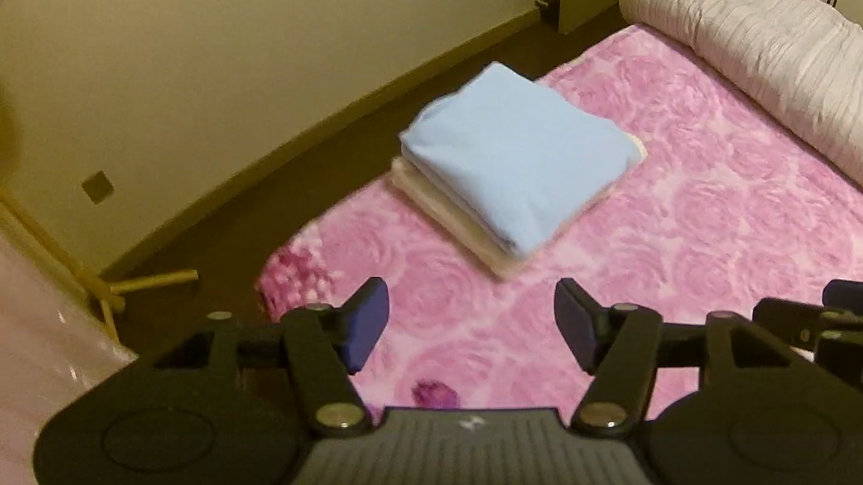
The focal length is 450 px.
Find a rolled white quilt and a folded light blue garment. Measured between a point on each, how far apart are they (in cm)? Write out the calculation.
Rolled white quilt: pixel (800, 65), depth ≈ 69.7 cm
Folded light blue garment: pixel (515, 168), depth ≈ 58.7 cm
Gap in the image plane ≈ 62.6 cm
Depth gap = 69.7 - 58.7 = 11.0 cm
Straight-line distance = √(gap in the image plane² + depth gap²) = √(62.6² + 11.0²) = 63.6 cm
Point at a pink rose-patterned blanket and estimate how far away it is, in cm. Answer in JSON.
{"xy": [691, 228], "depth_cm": 60.8}
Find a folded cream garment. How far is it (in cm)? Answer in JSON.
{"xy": [456, 225], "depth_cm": 60.1}
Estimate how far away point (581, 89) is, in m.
0.82
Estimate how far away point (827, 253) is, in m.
0.56
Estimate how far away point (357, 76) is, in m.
1.48
